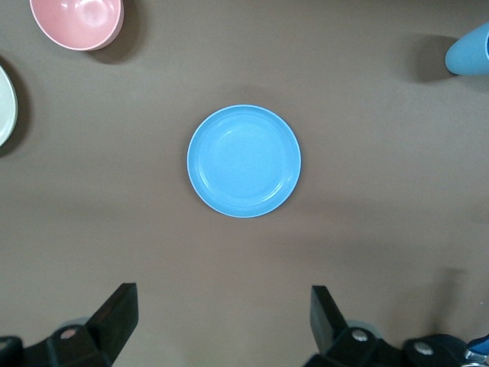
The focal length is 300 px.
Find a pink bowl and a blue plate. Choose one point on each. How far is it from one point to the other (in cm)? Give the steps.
Pink bowl: at (79, 24), depth: about 48.0 cm
Blue plate: at (243, 157), depth: about 53.2 cm
Offset across the image: about 34.3 cm
Depth offset = 53.2 - 48.0 = 5.2 cm
Straight-line distance = sqrt(offset across the image^2 + depth offset^2) = sqrt(34.3^2 + 5.2^2) = 34.7 cm
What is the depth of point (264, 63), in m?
0.502
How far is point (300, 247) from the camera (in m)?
0.568
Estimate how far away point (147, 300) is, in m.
0.594
